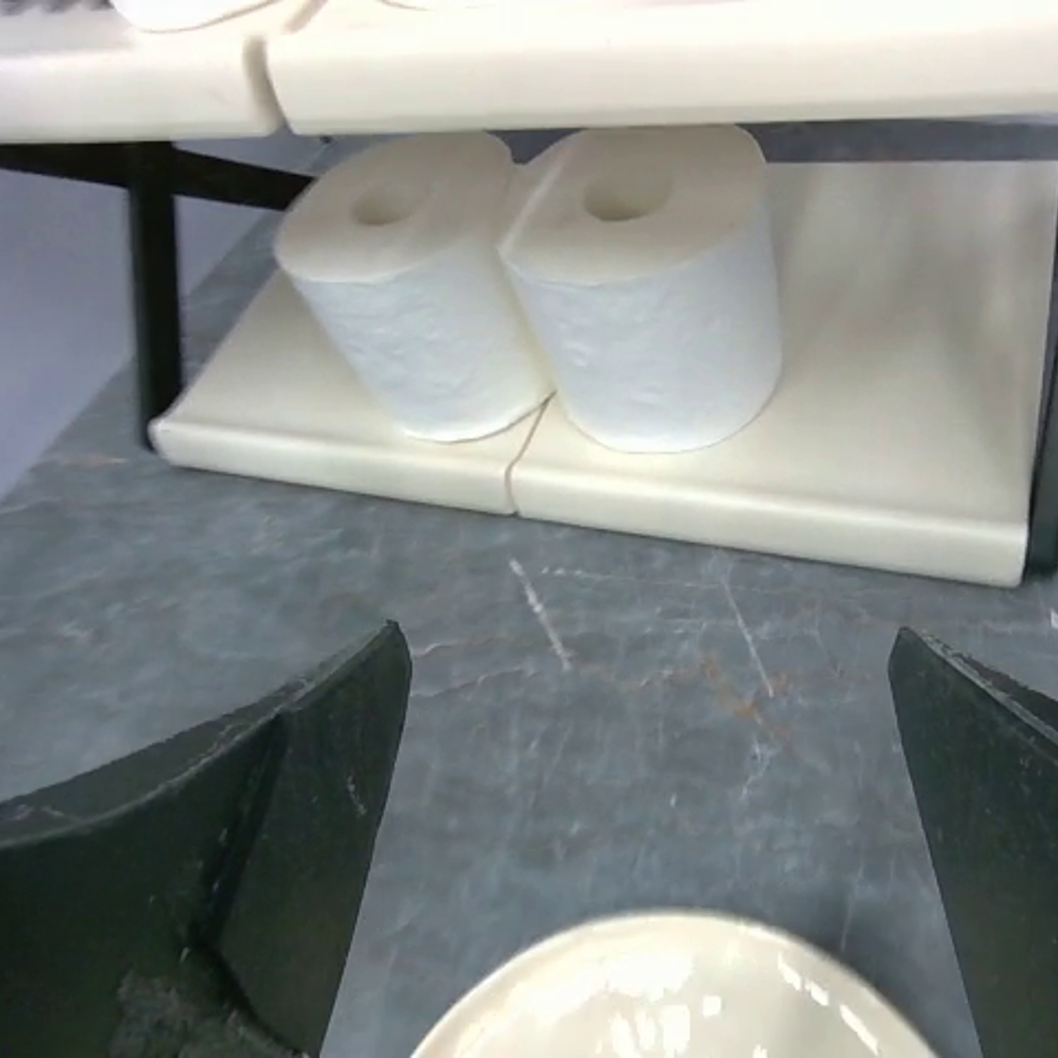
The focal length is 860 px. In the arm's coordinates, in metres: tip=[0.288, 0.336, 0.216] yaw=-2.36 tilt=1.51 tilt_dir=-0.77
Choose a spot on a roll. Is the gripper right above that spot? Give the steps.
Roll: pixel (635, 232)
Where the gripper would land: (778, 912)
Gap right in the picture ~ -0.020 m
Gap up in the picture ~ 0.214 m
Picture right, in the arm's axes = (cos(yaw), sin(yaw)) = (cos(-2.36), sin(-2.36)) = (-0.710, -0.704)
Picture up, in the arm's axes = (-sin(yaw), cos(yaw)) = (0.704, -0.710)
Move = gap right * picture right + gap up * picture up = -0.020 * (-0.710, -0.704) + 0.214 * (0.704, -0.710) = (0.165, -0.138) m
Target = tip + move = (0.288, 0.336) + (0.165, -0.138) = (0.453, 0.198) m
Length of the move = sqrt(0.165**2 + (-0.138)**2) = 0.215 m
Lined up (within 0.02 m)? 0.215 >= 0.02, so no
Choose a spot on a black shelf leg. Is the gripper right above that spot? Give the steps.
Black shelf leg: pixel (150, 159)
Where the gripper would land: (778, 912)
Gap right in the picture ~ -0.274 m
Gap up in the picture ~ 0.343 m
Picture right, in the arm's axes = (cos(yaw), sin(yaw)) = (cos(-2.36), sin(-2.36)) = (-0.710, -0.704)
Picture up, in the arm's axes = (-sin(yaw), cos(yaw)) = (0.704, -0.710)
Move = gap right * picture right + gap up * picture up = -0.274 * (-0.710, -0.704) + 0.343 * (0.704, -0.710) = (0.436, -0.051) m
Target = tip + move = (0.288, 0.336) + (0.436, -0.051) = (0.724, 0.285) m
Length of the move = sqrt(0.436**2 + (-0.051)**2) = 0.439 m
Lined up (within 0.02 m)? 0.439 >= 0.02, so no
